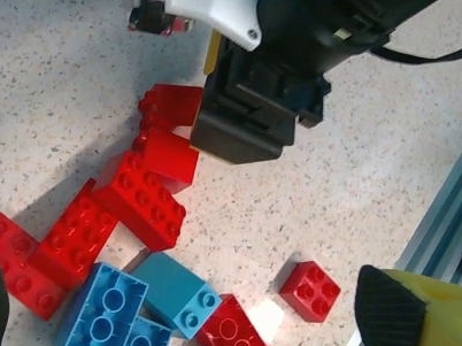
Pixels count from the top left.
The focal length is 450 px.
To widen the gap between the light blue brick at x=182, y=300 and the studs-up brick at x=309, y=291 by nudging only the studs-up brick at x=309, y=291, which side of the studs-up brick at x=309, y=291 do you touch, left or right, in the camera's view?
left

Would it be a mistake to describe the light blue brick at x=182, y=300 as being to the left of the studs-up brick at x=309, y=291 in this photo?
no

